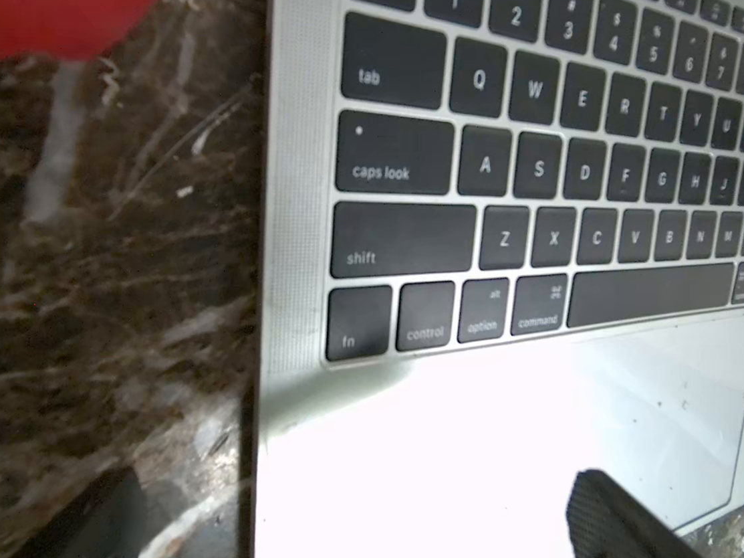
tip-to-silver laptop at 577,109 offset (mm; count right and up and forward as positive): +63, +61, +64
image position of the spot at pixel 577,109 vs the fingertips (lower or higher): higher
